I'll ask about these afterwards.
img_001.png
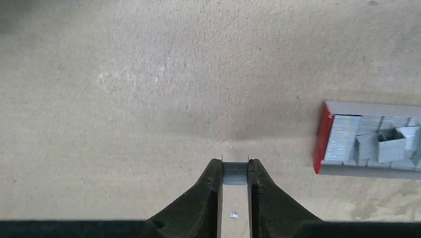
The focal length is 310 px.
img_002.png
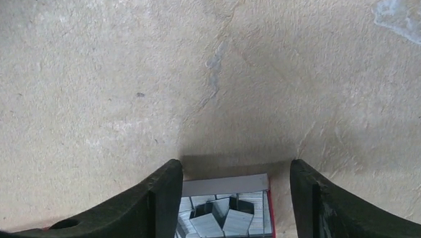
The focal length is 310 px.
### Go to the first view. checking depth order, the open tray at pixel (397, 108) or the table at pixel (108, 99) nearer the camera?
the open tray

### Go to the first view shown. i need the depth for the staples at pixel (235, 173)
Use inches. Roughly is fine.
roughly 6 inches

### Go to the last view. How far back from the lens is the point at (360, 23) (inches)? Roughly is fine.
roughly 5 inches

